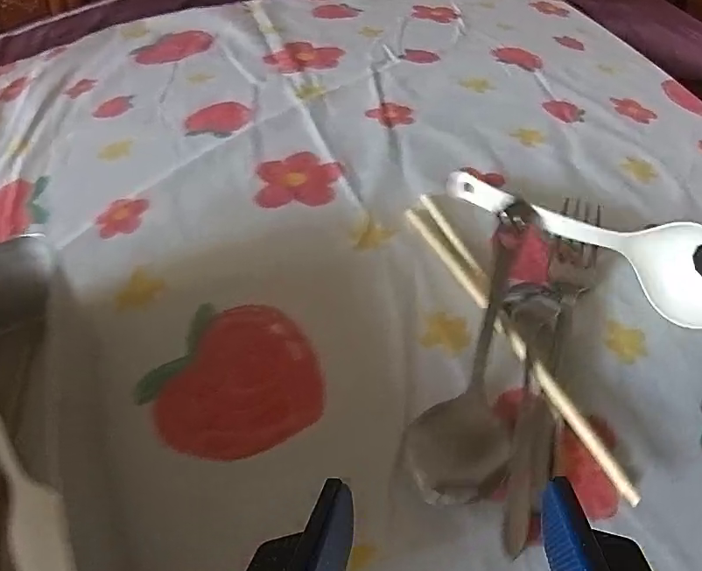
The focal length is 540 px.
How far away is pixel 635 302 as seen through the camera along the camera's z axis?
264 millimetres

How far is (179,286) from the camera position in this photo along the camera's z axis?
10.57 inches

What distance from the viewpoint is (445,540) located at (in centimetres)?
18.4

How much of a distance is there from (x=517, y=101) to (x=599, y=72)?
5.43 inches

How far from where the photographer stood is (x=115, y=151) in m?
0.353

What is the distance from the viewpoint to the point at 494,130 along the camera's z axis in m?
0.370

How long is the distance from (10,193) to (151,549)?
0.280 meters

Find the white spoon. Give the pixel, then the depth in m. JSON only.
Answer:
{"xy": [678, 279], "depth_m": 0.244}

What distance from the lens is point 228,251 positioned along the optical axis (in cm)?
28.4

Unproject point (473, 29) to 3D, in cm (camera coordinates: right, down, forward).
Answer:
(11.6, -27.1, 50.9)

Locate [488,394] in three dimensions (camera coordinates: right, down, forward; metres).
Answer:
(0.060, 0.047, 0.227)

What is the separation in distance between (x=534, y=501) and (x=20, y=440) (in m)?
0.231

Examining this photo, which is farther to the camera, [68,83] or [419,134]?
[68,83]

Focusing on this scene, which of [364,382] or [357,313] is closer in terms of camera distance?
[364,382]

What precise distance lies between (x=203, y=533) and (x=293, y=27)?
46.5 cm

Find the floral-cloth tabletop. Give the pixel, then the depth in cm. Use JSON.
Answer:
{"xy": [293, 95], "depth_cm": 39.5}

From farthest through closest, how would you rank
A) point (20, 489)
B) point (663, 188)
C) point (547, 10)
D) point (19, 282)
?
point (547, 10) > point (663, 188) > point (19, 282) > point (20, 489)

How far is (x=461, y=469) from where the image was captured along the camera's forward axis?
20.1cm

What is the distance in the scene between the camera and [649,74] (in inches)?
18.89
